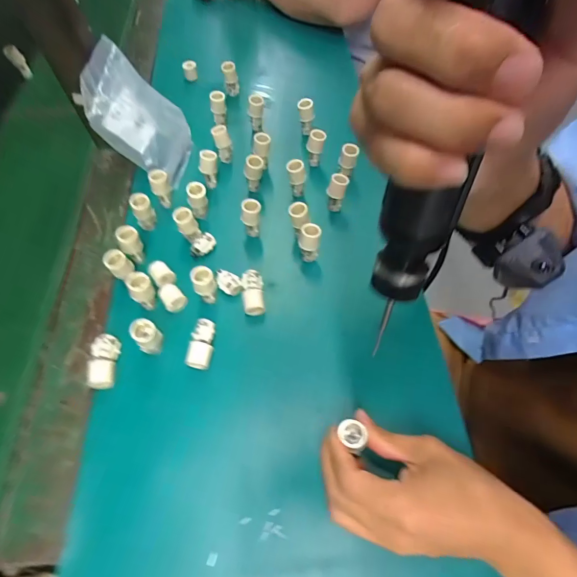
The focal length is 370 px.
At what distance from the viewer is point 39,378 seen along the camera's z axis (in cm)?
32.6

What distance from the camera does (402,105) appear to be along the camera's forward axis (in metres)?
0.126

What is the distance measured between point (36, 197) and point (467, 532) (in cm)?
73.1

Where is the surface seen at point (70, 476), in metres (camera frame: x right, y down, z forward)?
(-0.168, 0.145, 0.289)

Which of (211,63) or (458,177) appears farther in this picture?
(211,63)

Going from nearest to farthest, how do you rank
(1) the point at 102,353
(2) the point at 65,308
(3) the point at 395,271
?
(3) the point at 395,271
(1) the point at 102,353
(2) the point at 65,308

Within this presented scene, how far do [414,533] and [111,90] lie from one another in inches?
19.03

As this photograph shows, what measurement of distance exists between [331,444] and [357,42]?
0.731 m

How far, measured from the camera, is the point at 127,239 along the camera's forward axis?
1.181 ft

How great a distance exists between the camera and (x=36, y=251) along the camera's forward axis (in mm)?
662

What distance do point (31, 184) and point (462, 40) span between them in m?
0.702

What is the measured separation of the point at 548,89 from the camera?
0.440 feet

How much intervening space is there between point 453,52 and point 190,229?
0.308m

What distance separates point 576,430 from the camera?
29.4 cm

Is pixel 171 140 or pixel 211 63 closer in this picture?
pixel 171 140

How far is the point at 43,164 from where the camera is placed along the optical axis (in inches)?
23.84

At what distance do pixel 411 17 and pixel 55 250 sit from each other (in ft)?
2.381

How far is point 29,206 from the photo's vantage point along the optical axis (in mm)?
631

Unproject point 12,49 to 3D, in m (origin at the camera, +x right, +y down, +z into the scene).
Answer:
(-0.405, -0.350, 0.549)

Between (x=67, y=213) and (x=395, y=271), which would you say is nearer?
(x=395, y=271)

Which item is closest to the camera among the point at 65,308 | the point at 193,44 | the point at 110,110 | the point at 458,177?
the point at 458,177

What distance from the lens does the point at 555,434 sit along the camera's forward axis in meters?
0.311

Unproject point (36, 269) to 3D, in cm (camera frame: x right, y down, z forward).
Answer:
(-45.1, -3.5, 66.8)
